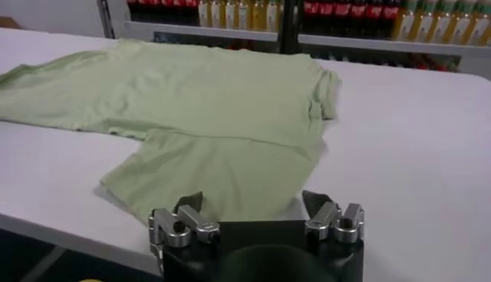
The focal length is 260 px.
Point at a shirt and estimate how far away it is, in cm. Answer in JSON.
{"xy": [208, 107], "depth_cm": 40.0}
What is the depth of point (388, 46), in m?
1.166
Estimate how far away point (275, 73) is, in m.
0.536
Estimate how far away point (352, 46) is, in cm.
120.5
